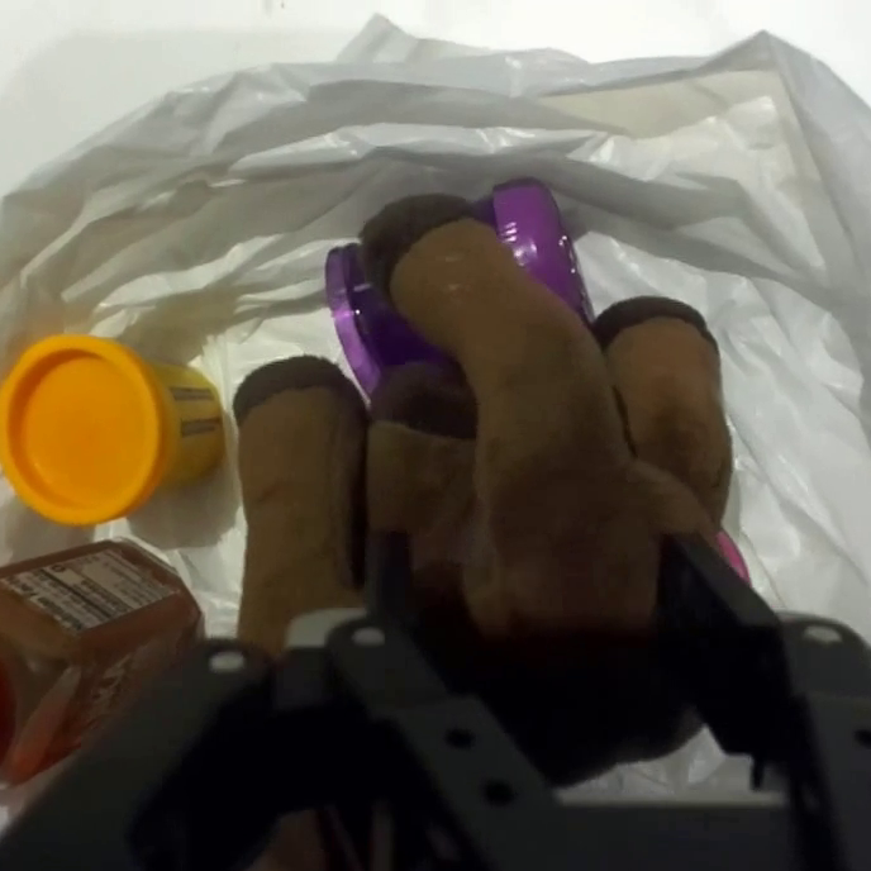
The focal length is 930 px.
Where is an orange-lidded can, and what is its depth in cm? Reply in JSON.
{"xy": [80, 431], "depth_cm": 24.9}
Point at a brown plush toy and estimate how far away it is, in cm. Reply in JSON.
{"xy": [555, 419], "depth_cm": 16.9}
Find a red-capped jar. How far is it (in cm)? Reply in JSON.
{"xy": [72, 666], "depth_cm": 23.0}
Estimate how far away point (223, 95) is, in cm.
20.2
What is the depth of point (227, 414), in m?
0.29
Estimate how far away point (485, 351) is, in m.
0.18
